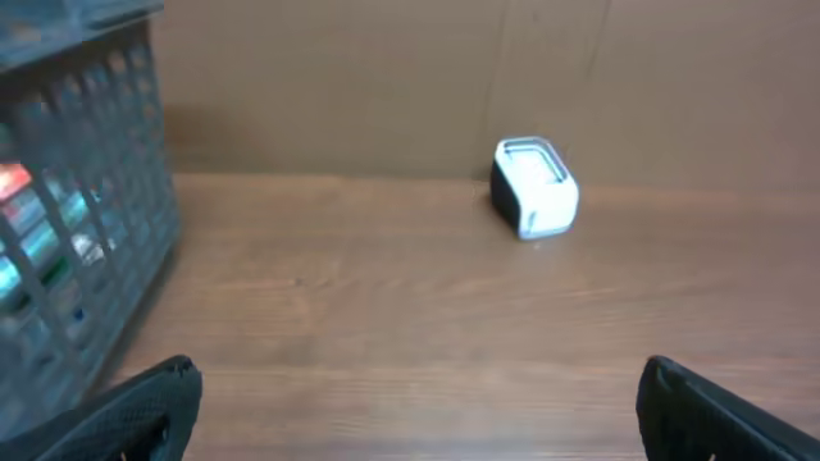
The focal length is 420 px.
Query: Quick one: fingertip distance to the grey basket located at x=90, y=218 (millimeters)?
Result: Approximately 310 millimeters
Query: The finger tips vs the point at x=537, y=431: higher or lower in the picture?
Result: Higher
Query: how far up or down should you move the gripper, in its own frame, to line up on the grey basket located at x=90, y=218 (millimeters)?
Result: 50 millimeters down
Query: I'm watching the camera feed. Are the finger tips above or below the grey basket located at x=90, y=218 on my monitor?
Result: Below
